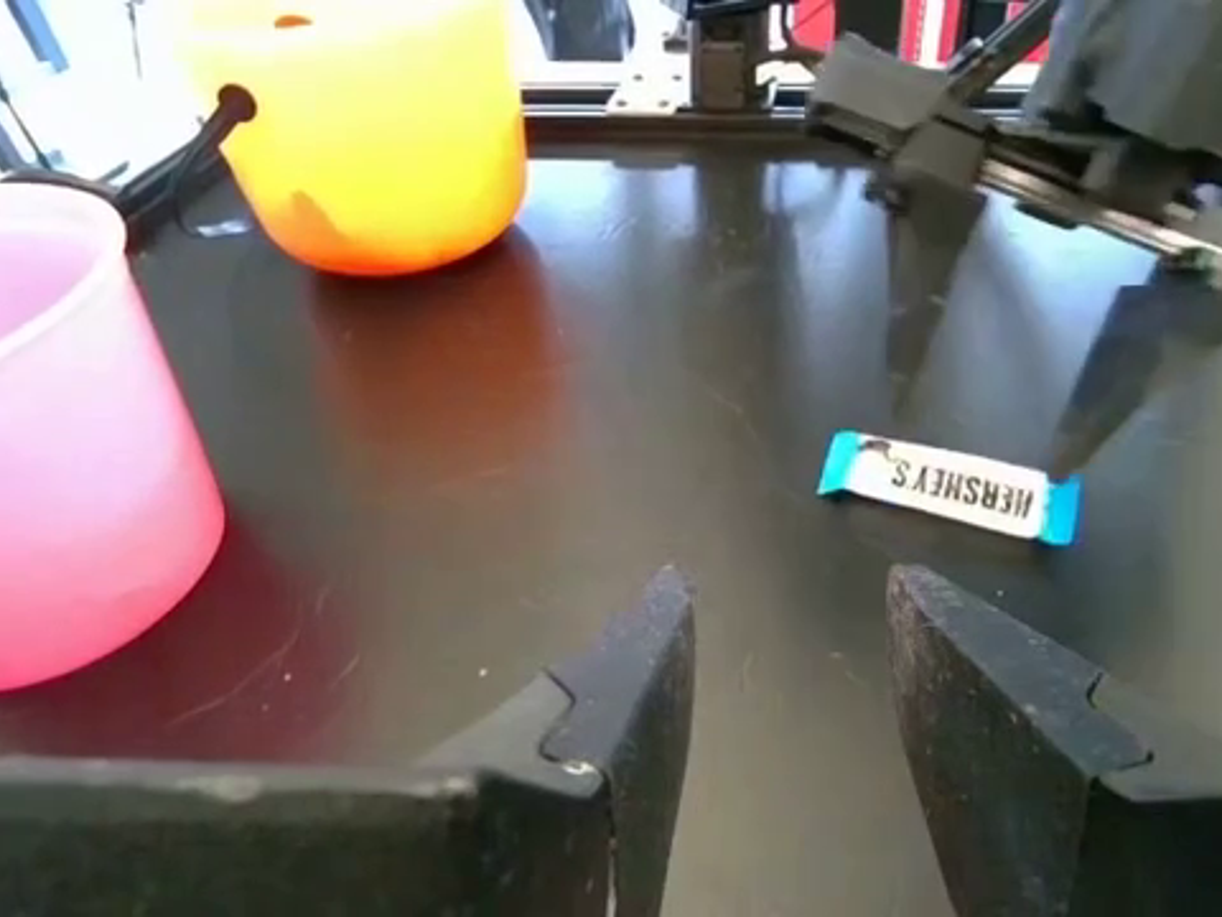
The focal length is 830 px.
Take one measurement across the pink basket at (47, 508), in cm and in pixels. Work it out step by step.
Actual size ~ 16.6 cm
Edges: (45, 187), (45, 678)
Size in pixels = 678 - 187 = 491 px
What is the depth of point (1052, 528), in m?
0.296
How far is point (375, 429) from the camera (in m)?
0.360
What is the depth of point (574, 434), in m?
0.351
